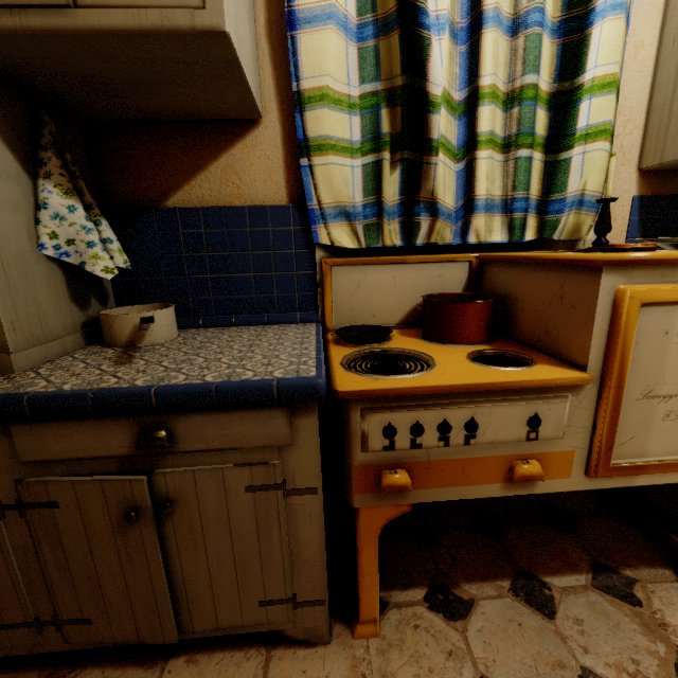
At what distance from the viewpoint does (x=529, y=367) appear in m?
0.88

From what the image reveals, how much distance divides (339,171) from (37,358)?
3.55 ft

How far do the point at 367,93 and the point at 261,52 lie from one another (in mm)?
386

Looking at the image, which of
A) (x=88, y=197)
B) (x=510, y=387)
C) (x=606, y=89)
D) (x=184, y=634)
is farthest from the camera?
(x=606, y=89)

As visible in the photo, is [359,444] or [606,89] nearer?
[359,444]

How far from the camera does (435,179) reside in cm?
116

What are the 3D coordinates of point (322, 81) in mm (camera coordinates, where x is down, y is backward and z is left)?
(-848, -1114, 54)

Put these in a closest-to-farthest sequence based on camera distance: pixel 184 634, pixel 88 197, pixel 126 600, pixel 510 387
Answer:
pixel 510 387 < pixel 126 600 < pixel 184 634 < pixel 88 197

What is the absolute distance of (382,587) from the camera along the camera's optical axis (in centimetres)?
112

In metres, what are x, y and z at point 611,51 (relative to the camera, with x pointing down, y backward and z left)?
(-0.95, -1.12, -0.90)

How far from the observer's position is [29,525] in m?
0.80

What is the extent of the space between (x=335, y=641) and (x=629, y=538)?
115cm

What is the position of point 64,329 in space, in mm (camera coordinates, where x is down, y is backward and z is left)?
(-27, -1034, 839)

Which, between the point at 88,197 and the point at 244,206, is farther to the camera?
the point at 244,206

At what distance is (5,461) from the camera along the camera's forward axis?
766mm

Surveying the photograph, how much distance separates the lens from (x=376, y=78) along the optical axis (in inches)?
46.3

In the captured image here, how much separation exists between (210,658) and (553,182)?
74.5 inches

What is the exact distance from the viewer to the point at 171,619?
0.87 meters

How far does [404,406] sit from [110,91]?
3.89ft

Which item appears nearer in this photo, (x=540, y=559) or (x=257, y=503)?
(x=257, y=503)

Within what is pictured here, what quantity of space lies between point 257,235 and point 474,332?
33.3 inches

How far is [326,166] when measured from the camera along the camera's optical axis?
46.5 inches

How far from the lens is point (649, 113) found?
1.28 meters
